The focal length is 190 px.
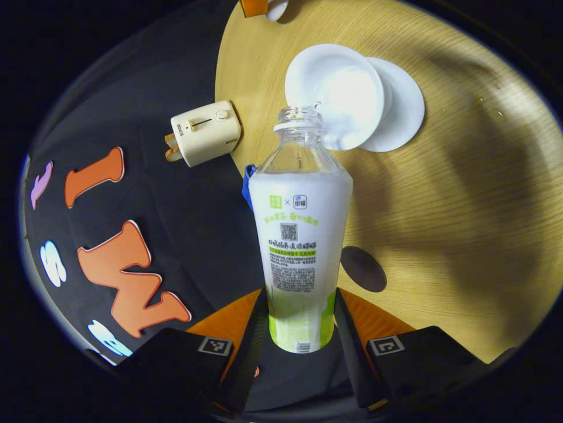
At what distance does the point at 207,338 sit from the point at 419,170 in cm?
20.6

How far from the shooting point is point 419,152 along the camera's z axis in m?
0.12

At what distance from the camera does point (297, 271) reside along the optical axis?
0.328ft

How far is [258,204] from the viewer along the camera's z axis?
3.88 inches

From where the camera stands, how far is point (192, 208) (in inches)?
22.44

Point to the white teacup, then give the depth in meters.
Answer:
[337, 87], 0.105 meters

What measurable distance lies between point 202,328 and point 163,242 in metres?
0.53

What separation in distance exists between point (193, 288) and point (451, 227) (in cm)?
63.0

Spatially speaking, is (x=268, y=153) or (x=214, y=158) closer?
(x=268, y=153)

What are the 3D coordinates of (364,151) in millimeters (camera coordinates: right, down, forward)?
(87, -73, 176)

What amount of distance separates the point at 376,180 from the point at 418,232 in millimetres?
80

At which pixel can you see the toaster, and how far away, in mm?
[208,133], 396 mm

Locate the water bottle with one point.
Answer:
(302, 235)

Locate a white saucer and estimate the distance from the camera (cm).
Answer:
(404, 109), 9.8 cm

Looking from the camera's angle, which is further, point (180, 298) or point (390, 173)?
point (180, 298)

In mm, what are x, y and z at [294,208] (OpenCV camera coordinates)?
(6, -1, 88)

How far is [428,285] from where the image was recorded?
165 mm

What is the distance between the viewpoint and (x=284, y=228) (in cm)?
9.3

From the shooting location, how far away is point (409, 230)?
170 mm

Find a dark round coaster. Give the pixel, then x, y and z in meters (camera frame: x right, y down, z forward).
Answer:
(363, 268), at (0.137, 0.111, 0.282)

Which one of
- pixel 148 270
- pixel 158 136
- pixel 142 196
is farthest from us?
pixel 158 136

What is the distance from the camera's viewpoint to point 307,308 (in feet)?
0.35
